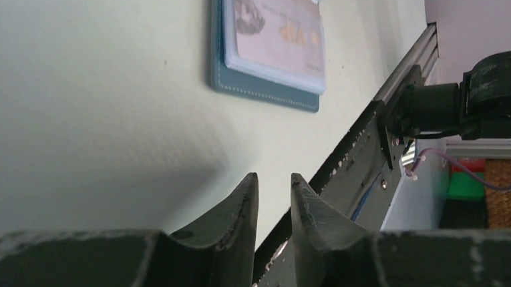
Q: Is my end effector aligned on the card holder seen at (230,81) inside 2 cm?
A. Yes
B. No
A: B. No
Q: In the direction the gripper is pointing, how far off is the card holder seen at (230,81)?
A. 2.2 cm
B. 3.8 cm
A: B. 3.8 cm
